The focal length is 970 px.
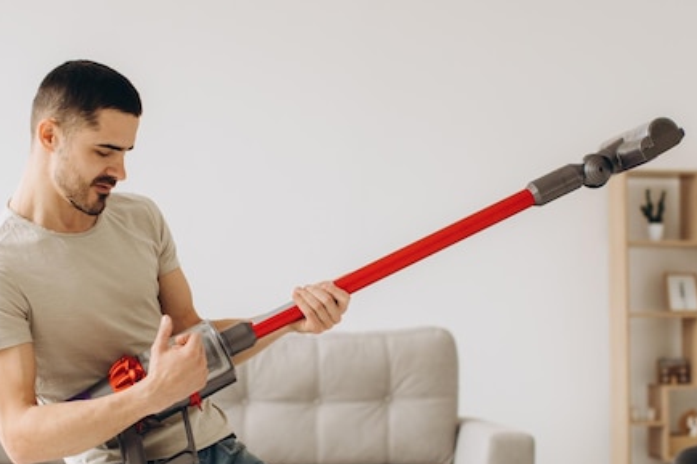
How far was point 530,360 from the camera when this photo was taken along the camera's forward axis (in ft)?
14.3

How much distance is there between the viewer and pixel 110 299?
1.58 m

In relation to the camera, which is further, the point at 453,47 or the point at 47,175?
the point at 453,47

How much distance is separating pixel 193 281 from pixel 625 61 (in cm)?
218

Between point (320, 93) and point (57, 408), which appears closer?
point (57, 408)

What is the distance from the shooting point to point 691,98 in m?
4.52

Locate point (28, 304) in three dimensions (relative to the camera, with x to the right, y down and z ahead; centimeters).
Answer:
(-51, 12, 151)

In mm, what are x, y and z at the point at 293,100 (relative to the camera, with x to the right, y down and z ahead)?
(-246, -582, 4287)

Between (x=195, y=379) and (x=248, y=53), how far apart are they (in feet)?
10.1

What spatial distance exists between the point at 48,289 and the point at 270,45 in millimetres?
2909

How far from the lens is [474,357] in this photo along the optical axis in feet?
14.2

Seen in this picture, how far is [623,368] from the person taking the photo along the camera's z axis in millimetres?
4155

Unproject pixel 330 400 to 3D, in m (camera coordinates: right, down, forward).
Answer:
(-0.07, 0.60, 3.42)

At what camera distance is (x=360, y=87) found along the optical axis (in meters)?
4.33

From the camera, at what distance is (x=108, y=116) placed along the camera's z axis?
4.96 ft

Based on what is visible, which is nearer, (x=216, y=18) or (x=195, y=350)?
(x=195, y=350)

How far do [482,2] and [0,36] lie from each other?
2130 mm

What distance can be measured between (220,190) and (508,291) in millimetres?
1354

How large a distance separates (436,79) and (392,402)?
1612 millimetres

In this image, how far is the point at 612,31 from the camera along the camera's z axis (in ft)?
14.7

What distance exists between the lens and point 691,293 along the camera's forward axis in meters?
4.34
